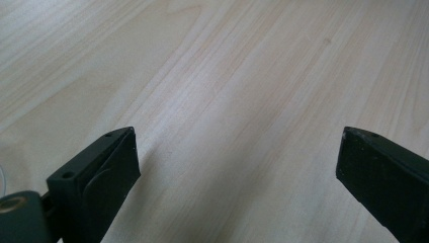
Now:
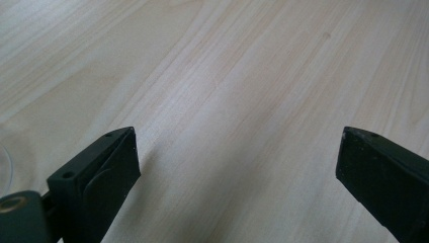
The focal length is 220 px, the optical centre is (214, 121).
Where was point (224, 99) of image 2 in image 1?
[223, 108]
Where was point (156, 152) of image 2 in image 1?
[154, 163]
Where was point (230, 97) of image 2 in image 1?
[229, 106]
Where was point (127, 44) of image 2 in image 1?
[125, 52]
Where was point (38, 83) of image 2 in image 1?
[33, 93]
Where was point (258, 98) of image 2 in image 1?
[258, 107]
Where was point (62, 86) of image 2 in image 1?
[57, 96]
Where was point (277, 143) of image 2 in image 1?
[278, 152]
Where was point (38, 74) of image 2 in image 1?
[33, 84]
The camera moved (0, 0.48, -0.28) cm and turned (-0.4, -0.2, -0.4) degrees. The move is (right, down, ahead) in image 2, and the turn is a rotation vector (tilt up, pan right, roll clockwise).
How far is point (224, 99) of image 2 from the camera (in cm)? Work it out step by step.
In image 1: (223, 108)
Lens distortion: small
Without the rotation = (223, 108) rotated by (0.4, 0.2, 0.4) degrees = (224, 107)
Disparity in y = 107 − 99 = 8 px, too small to triangulate
Depth by eye ≈ 13.6 cm
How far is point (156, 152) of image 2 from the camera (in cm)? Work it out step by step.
In image 1: (154, 163)
Lens distortion: small
Without the rotation = (154, 163) rotated by (0.4, 0.2, 0.4) degrees = (155, 161)
Disparity in y = 161 − 152 = 9 px, too small to triangulate
Depth by eye ≈ 12.2 cm
